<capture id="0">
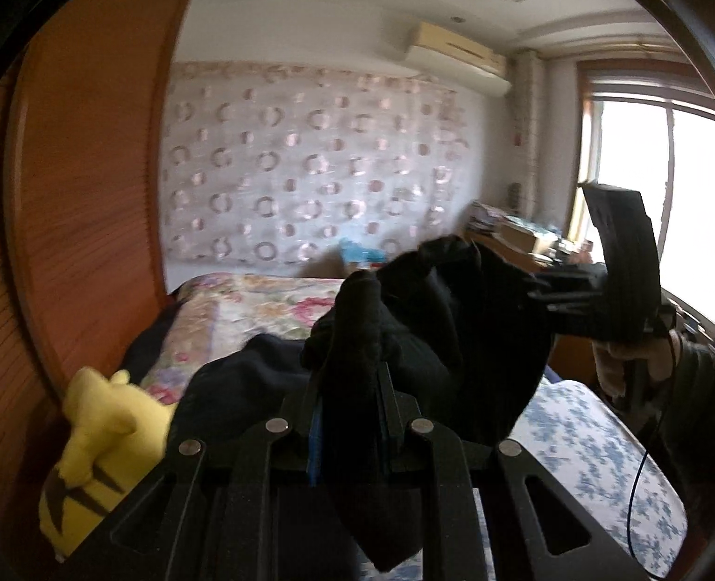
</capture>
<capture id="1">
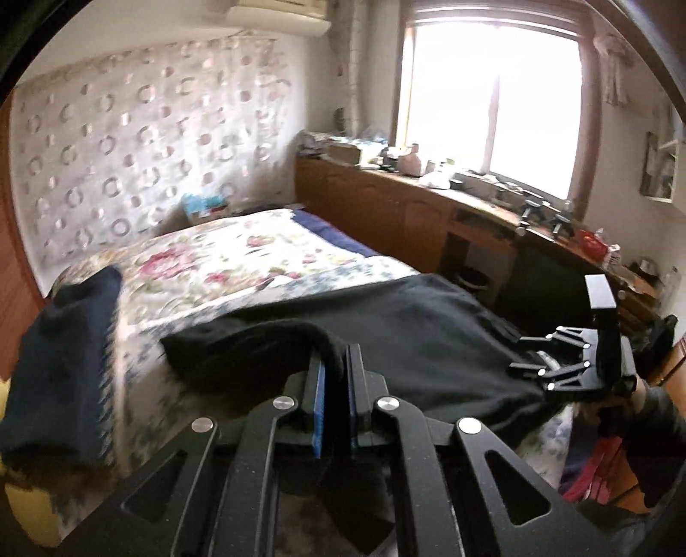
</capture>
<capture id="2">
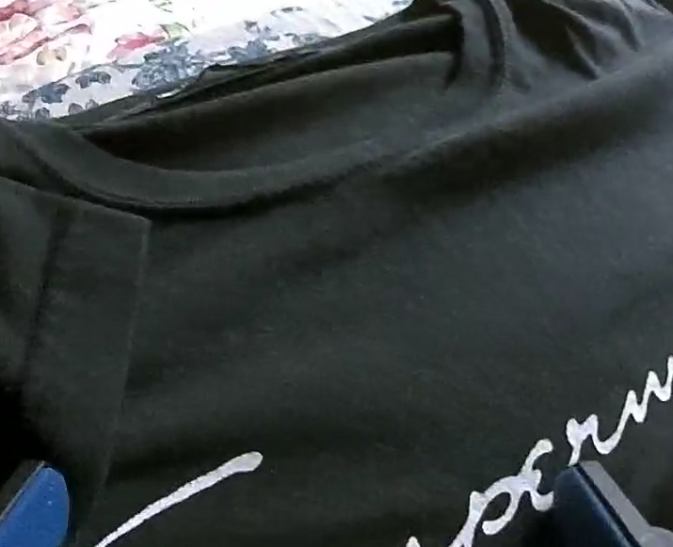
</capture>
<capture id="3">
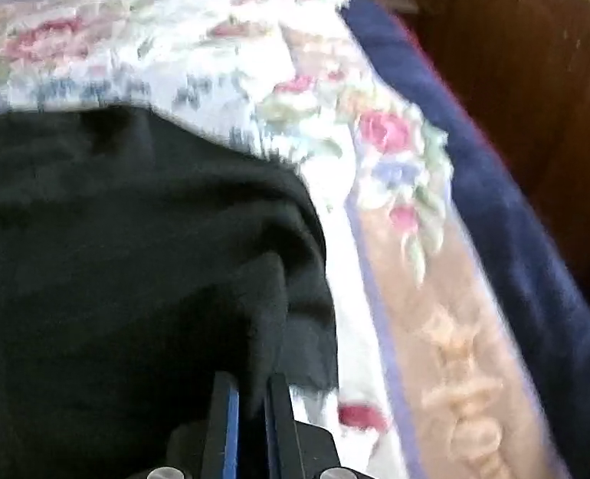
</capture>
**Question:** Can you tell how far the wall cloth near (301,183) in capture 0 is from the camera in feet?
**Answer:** 5.9 feet.

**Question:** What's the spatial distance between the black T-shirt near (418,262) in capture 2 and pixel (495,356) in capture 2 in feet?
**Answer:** 0.1 feet

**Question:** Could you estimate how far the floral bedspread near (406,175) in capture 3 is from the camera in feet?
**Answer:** Somewhere near 2.2 feet.

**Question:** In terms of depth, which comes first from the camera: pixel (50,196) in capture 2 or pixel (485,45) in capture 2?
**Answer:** Looks like pixel (50,196) in capture 2.

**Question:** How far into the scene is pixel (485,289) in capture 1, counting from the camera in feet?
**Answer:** Approximately 4.8 feet.

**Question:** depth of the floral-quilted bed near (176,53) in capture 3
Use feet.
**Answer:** About 3.0 feet from the camera.

